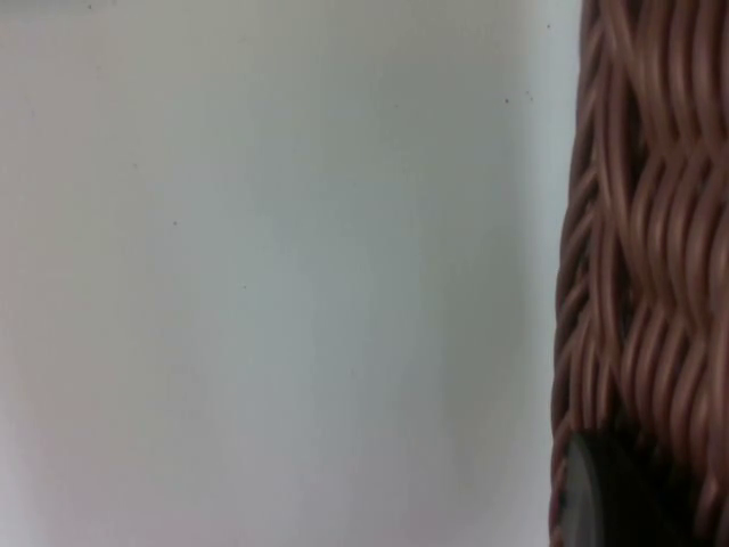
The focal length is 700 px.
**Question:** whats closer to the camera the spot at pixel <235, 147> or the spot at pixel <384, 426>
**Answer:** spot at pixel <235, 147>

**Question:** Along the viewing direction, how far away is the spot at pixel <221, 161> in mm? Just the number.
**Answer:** 235

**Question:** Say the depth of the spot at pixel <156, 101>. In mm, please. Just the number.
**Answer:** 223

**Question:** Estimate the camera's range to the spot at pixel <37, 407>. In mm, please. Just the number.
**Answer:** 218

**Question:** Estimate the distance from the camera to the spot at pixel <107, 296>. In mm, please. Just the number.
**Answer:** 224

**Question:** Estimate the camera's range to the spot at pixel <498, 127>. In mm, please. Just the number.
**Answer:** 284

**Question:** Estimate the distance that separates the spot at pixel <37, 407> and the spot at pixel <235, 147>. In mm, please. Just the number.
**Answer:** 104

